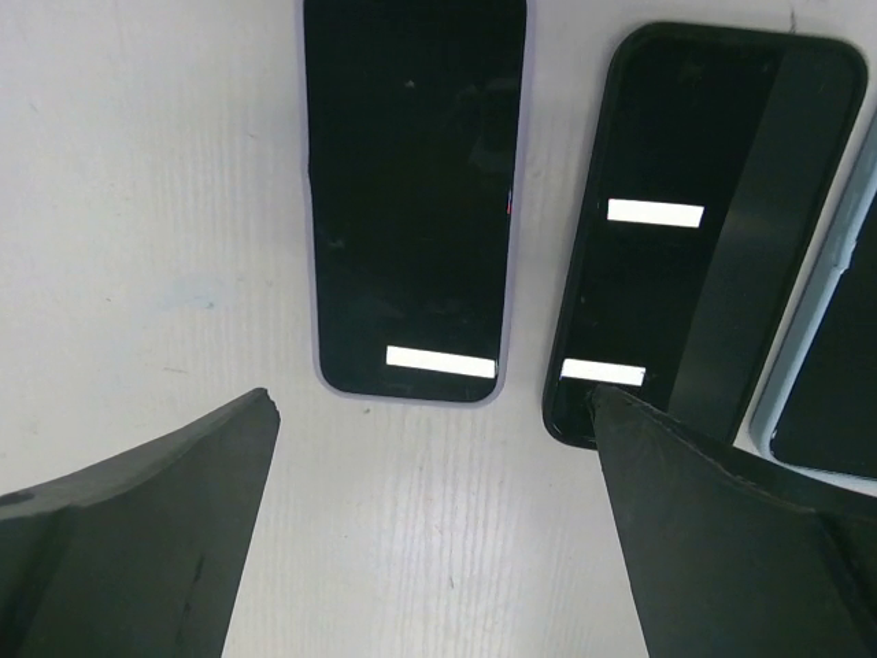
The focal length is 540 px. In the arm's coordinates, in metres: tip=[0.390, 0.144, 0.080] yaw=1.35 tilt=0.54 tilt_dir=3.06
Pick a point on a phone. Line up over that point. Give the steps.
Phone: at (722, 129)
Where the gripper would land: (451, 325)
Error right in the image ≈ 0.088 m
Error up in the image ≈ 0.071 m
Image right, in the arm's axes = (cos(yaw), sin(yaw)) = (cos(1.35), sin(1.35)) = (0.219, 0.976)
Image up, in the arm's axes = (-sin(yaw), cos(yaw)) = (-0.976, 0.219)
Move = error right × image right + error up × image up = 0.088 × (0.219, 0.976) + 0.071 × (-0.976, 0.219) = (-0.050, 0.101) m
New position = tip + move = (0.390, 0.144) + (-0.050, 0.101) = (0.340, 0.245) m
Length of the move = √((-0.050)² + 0.101²) = 0.113 m
Lined up before moving (within 0.02 m)? 0.113 ≥ 0.02, so no
